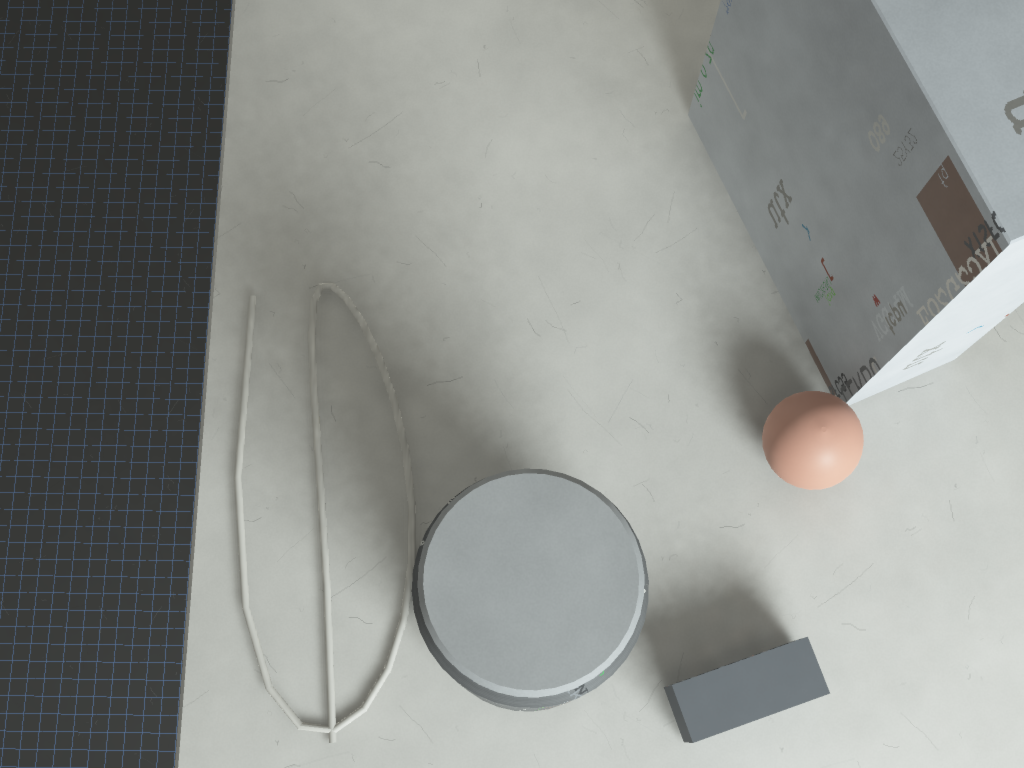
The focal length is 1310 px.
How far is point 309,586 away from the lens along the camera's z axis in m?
0.57

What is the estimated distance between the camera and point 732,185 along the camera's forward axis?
606 millimetres

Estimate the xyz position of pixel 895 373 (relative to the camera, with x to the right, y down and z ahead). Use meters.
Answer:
(0.162, -0.004, 0.554)

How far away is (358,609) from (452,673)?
13.4 cm

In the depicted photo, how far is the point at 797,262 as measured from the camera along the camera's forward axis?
56.5 centimetres

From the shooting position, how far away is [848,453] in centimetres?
54.8

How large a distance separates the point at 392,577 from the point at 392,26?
0.27 metres

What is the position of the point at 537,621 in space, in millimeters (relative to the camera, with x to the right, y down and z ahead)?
(8, 78, 428)

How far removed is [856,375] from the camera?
0.55m

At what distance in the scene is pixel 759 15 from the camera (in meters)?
0.50

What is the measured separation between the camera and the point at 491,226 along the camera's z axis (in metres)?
0.61

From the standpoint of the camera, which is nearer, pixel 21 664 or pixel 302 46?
pixel 302 46

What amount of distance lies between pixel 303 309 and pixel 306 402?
0.145ft

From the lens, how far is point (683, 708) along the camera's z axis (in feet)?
1.74

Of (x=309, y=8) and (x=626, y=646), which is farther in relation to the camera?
(x=309, y=8)

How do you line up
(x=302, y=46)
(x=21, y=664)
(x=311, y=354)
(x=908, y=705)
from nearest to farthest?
(x=908, y=705), (x=311, y=354), (x=302, y=46), (x=21, y=664)

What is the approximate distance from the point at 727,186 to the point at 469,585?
0.879ft
